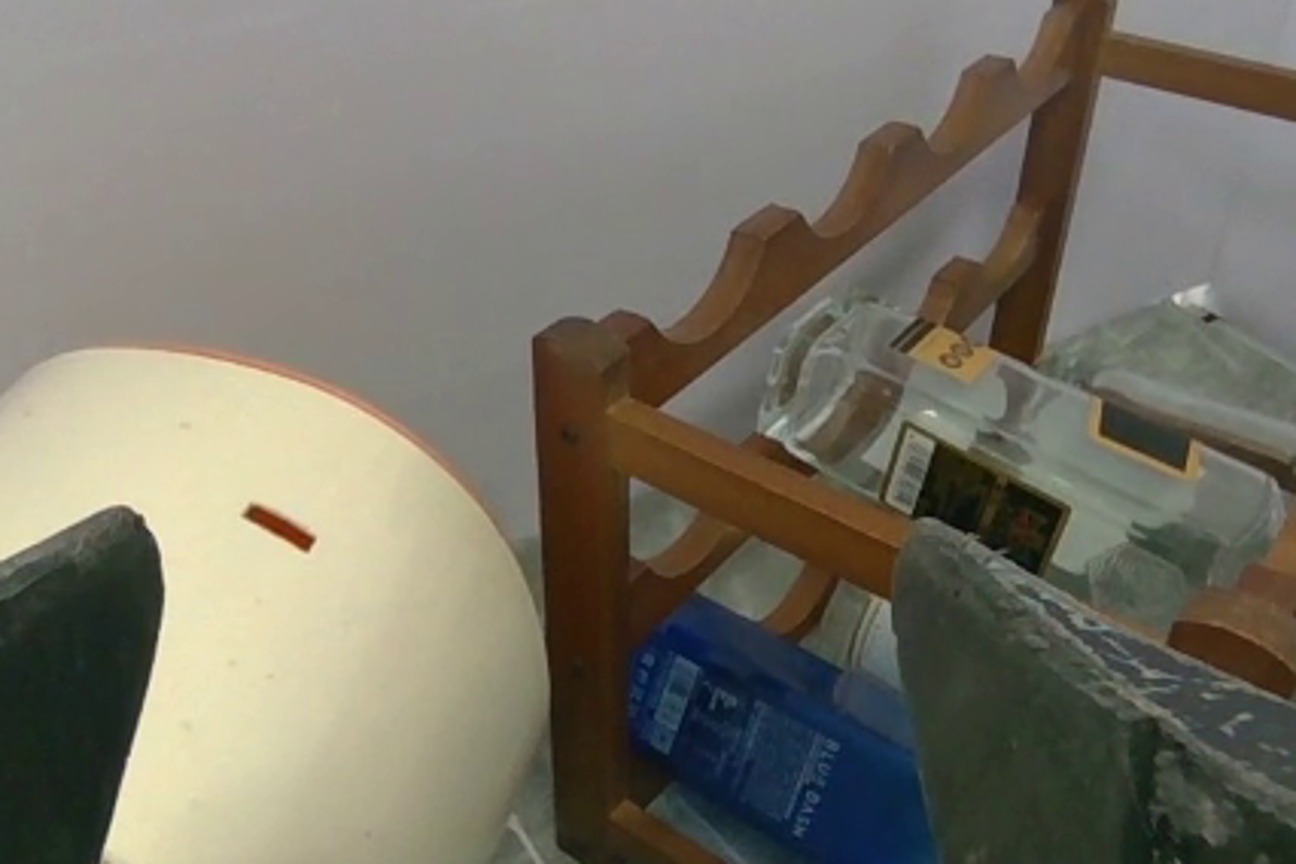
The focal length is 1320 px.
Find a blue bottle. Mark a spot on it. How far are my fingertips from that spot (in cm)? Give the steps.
Where the fingertips would meet: pixel (520, 543), depth: about 14.9 cm
Blue bottle: pixel (780, 731), depth: about 51.1 cm
Forward = object depth - fingertip depth = 51.1 - 14.9 = 36.2 cm
Right of the fingertips: about 8.6 cm
Down from the fingertips: about 11.6 cm
Straight-line distance = sqrt(forward^2 + right^2 + down^2) = sqrt(36.2^2 + 8.6^2 + 11.6^2) = 39.0 cm
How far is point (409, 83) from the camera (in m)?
0.58
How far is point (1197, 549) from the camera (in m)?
0.47
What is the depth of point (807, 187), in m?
0.72
